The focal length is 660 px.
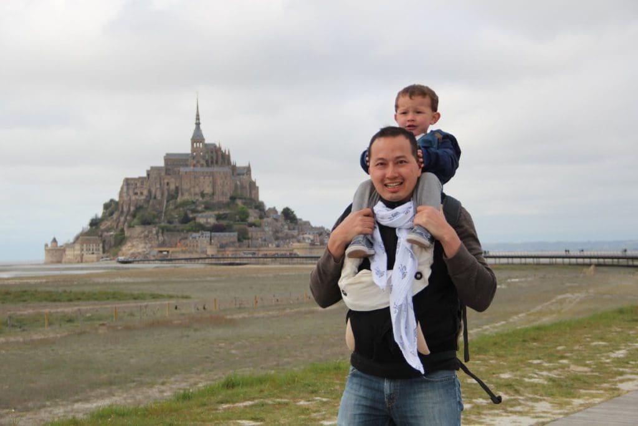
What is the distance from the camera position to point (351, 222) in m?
2.35

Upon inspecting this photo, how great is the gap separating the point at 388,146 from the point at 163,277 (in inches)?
1771

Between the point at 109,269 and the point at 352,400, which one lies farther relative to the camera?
the point at 109,269

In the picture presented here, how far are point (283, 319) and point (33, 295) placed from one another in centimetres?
1453

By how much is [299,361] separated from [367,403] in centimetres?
875

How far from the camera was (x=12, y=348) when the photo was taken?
13.2 m

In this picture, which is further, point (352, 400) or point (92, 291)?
point (92, 291)

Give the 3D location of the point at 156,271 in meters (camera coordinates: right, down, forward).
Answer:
(-14.04, 5.07, 57.16)

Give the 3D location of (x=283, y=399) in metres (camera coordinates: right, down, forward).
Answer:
(-0.34, 1.78, 6.32)

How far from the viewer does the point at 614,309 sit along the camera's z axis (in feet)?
52.3

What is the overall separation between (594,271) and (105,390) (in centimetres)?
4572

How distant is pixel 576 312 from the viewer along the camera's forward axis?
17453 mm

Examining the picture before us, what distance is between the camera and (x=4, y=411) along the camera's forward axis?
8281 millimetres

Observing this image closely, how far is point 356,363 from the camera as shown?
246 centimetres

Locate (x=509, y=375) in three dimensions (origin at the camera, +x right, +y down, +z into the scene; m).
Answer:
(2.04, 1.74, 7.06)

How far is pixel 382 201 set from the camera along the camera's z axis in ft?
8.05

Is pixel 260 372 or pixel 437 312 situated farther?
pixel 260 372

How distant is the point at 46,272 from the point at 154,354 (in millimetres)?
57766

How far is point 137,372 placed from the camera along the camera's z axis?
34.9ft

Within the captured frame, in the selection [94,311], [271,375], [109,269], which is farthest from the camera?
[109,269]

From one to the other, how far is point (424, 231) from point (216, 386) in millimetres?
5919

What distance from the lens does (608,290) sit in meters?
27.9

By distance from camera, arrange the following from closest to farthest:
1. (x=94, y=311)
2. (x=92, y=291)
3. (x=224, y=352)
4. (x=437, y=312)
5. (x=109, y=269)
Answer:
(x=437, y=312) < (x=224, y=352) < (x=94, y=311) < (x=92, y=291) < (x=109, y=269)
